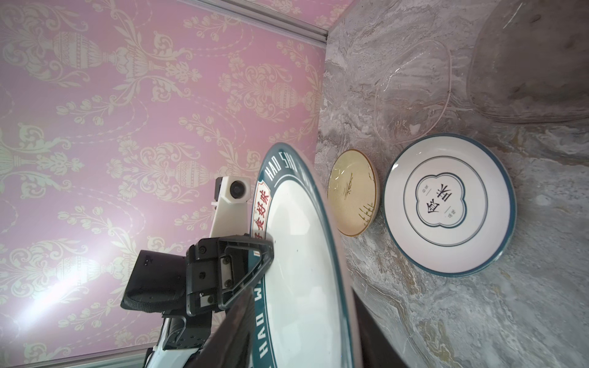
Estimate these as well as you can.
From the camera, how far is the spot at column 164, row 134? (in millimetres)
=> That's 614 mm.
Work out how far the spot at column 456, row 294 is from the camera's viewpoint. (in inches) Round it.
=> About 11 in from the camera.
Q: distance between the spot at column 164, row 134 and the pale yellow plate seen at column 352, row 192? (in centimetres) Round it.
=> It's about 56 cm.
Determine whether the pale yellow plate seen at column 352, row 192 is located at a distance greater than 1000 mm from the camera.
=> no
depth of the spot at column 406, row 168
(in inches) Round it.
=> It's 14 in away.
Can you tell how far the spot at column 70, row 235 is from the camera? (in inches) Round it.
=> It's about 22 in away.
